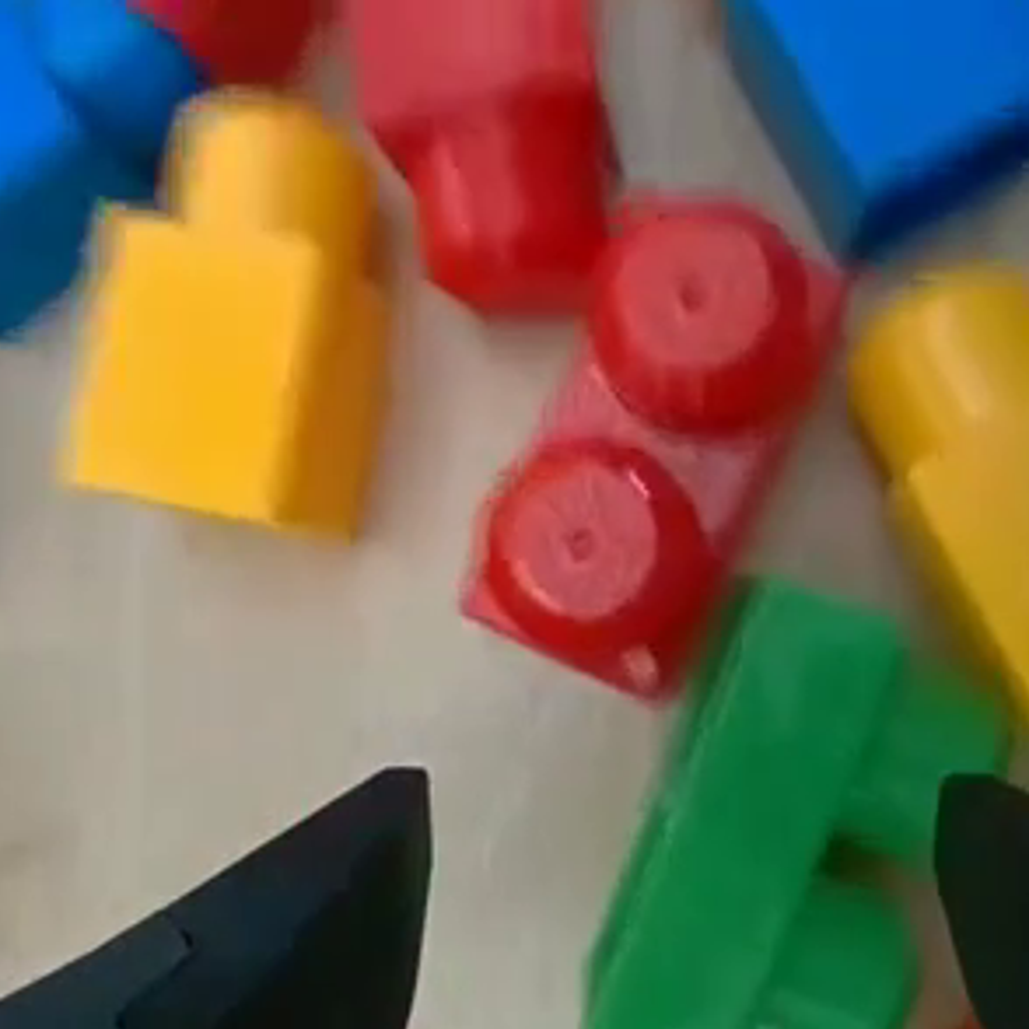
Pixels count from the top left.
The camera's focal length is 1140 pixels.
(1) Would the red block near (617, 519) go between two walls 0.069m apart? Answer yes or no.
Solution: yes
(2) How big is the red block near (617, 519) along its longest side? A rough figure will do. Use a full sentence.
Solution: The maximum extent of the red block near (617, 519) is roughly 0.06m.
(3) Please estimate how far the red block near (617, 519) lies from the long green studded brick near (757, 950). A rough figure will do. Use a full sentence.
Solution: The vector from the red block near (617, 519) to the long green studded brick near (757, 950) has a length of 0.05m.
